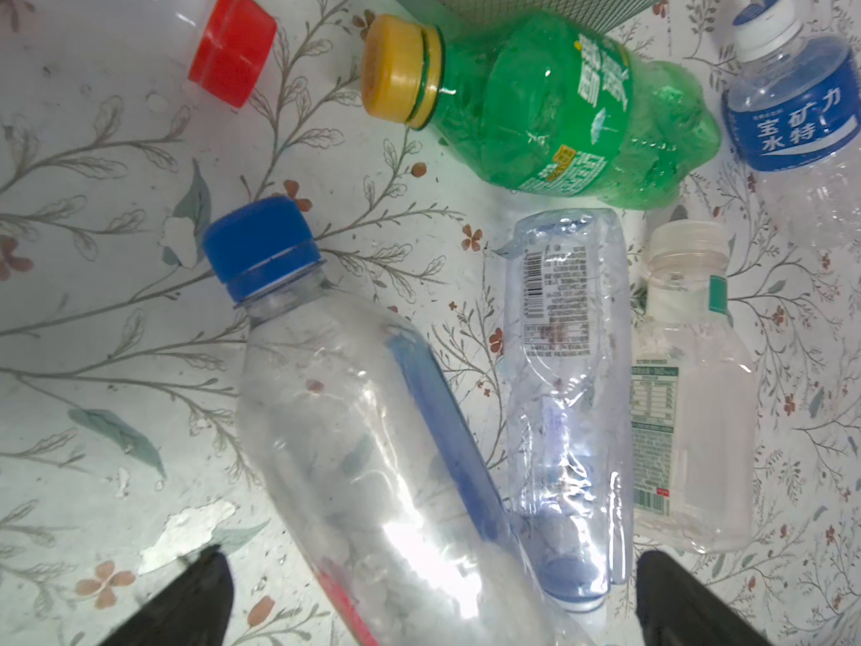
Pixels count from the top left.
Putting the yellow cap at (392, 66) and the blue cap at (259, 243) in a lunchbox without changing their sideways order in the image, on which side does the yellow cap at (392, 66) end up: right or left?
a: left
b: right
-> b
Is the list [the yellow cap at (392, 66), the red cap at (232, 44)] already sorted by image x from largest to smallest, with x growing rightward?
a: no
b: yes
-> b
In the camera's view, would moving the gripper a little to the left bring it sideways nearer to the red cap at (232, 44)?
a: yes
b: no
-> a
Suppose a robot must pull the blue cap at (259, 243), not push it, so it lines up with the image centre. Which side of the blue cap at (259, 243) should the gripper hold, left or right?
a: left
b: right
-> b
If the picture were flipped upside down, would the yellow cap at (392, 66) be below the blue cap at (259, 243)?
a: no
b: yes
-> b
